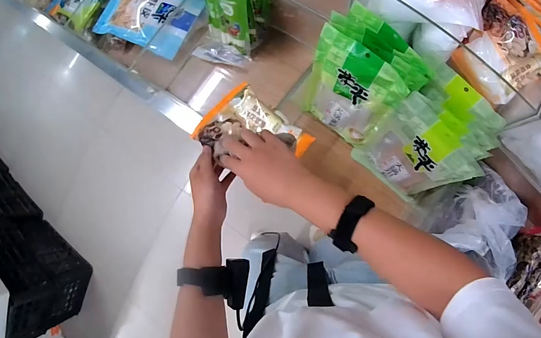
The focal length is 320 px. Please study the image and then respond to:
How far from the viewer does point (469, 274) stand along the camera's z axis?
26.6cm

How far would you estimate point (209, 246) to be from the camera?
0.400m

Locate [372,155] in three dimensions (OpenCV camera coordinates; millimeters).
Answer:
(197, -28, 606)

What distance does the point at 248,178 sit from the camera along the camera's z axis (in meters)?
0.406

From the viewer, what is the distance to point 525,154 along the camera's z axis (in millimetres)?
412

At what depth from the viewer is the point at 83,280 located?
1.343 metres

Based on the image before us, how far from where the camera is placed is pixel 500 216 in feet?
1.485

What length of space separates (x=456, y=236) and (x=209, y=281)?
398 mm

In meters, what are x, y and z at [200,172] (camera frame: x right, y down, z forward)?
(-0.098, 0.004, 0.445)

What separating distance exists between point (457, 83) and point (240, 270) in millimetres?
408

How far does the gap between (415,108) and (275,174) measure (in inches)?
8.57

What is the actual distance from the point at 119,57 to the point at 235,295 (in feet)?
2.157

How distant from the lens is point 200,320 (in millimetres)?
350

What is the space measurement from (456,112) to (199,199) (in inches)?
15.46

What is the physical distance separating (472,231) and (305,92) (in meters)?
0.398

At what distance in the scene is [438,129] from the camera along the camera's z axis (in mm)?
406

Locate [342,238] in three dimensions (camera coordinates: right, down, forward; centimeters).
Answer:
(7.7, 7.4, 33.2)

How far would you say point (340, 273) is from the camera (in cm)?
54.6
